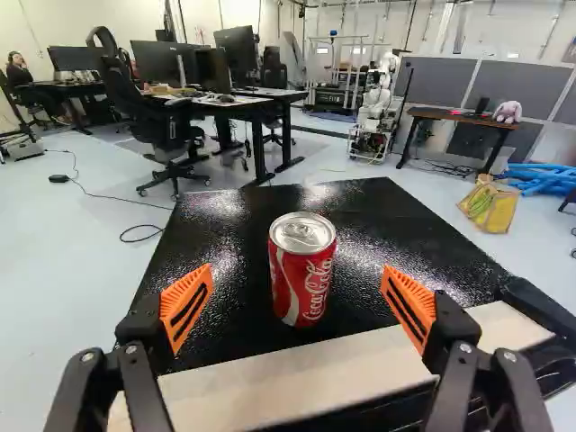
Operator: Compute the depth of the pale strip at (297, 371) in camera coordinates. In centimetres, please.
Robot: 18.5 cm
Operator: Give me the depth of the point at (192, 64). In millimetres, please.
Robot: 2108 mm
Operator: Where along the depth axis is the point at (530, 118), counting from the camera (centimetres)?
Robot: 231.6 cm
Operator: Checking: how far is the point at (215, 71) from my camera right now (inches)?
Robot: 71.5 in
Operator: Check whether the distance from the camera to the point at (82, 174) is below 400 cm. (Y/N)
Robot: Y
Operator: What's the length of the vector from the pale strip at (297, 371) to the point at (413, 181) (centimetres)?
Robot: 268.4 cm
